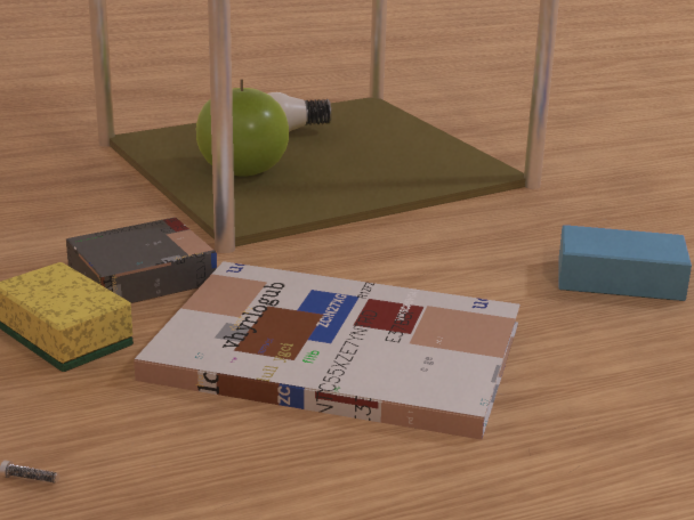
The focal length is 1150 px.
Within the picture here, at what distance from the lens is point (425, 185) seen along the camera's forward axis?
1031 mm

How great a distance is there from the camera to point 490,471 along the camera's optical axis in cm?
65.1

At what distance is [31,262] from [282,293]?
0.210 metres

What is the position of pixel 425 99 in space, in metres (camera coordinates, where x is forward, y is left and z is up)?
(1.294, -0.088, 0.181)

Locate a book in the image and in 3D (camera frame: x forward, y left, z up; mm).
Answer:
[337,348], at (744, 6, -57)

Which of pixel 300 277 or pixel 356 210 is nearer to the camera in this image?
pixel 300 277

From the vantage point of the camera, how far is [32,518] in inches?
23.86

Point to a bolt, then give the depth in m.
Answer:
(26, 472), 0.632 m

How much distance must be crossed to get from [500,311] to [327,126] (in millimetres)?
436

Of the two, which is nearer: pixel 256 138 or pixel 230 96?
pixel 230 96

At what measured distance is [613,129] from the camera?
121.4cm

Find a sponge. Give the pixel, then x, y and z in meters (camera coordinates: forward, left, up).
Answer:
(63,316), at (0.739, 0.182, -0.036)

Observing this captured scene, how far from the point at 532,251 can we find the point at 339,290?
19.0 centimetres

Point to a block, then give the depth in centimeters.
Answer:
(623, 262), 84.4 centimeters

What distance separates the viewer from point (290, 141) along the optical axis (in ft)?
3.700

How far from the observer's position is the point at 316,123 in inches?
46.49

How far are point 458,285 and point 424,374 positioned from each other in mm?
163

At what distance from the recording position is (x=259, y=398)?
0.712 meters

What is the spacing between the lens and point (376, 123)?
1.186 m

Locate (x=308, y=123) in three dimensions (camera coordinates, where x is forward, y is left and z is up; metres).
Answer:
(1.149, 0.038, 0.137)

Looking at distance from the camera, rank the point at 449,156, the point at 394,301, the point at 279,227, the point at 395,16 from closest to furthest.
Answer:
the point at 394,301 < the point at 279,227 < the point at 449,156 < the point at 395,16
